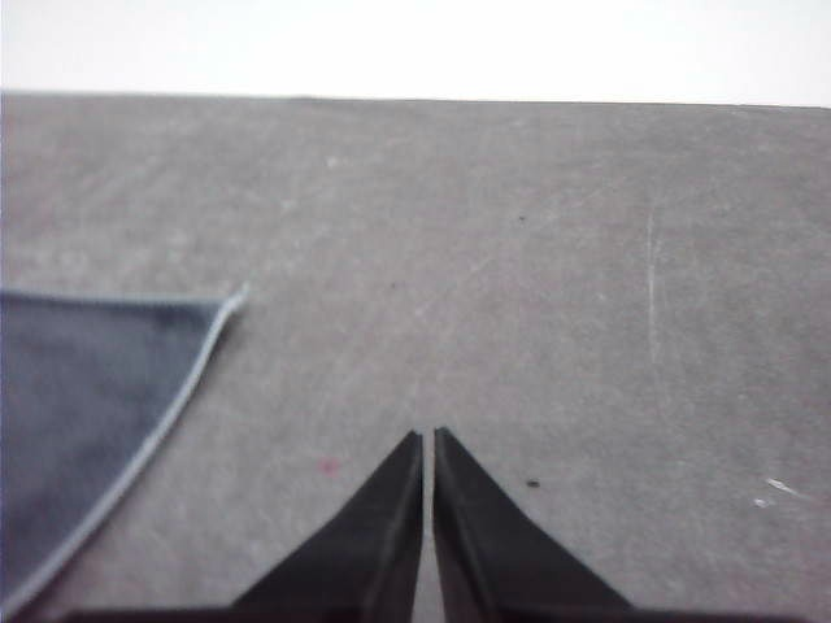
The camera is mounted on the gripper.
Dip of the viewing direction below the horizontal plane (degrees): 37
